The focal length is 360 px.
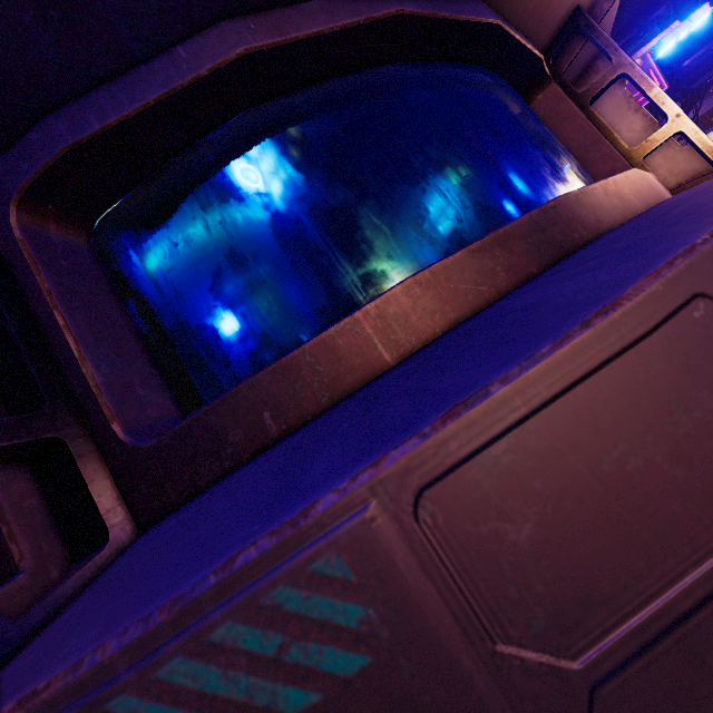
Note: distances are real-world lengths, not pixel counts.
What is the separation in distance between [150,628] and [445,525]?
401 mm

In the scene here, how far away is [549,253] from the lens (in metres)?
1.21

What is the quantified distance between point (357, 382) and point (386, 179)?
2.92ft

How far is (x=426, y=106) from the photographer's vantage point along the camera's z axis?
162 centimetres

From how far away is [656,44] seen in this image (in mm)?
5215

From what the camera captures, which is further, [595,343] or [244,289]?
[244,289]

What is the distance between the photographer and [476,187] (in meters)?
1.51

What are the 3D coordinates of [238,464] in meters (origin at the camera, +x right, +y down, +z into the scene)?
(-0.33, 0.30, 1.01)

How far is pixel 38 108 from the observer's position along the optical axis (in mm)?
1214

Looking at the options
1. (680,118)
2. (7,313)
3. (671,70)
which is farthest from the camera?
(671,70)

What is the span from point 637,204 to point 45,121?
229 centimetres

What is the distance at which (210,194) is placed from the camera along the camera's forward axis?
1417mm

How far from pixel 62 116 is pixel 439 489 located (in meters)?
1.69

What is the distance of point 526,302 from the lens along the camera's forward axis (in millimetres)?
852

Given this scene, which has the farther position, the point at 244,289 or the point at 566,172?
the point at 566,172

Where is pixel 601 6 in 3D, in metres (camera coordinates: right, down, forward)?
(1.79, -2.56, 2.61)

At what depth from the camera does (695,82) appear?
1978 cm

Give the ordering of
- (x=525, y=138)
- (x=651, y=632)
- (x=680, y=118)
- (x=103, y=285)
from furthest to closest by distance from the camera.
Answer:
(x=680, y=118)
(x=525, y=138)
(x=103, y=285)
(x=651, y=632)

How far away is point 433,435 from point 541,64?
299 cm

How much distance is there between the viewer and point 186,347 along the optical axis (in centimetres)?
138

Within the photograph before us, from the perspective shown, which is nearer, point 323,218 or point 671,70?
point 323,218

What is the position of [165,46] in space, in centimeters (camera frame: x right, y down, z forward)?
(-68, -110, 126)

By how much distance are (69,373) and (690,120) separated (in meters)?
3.63
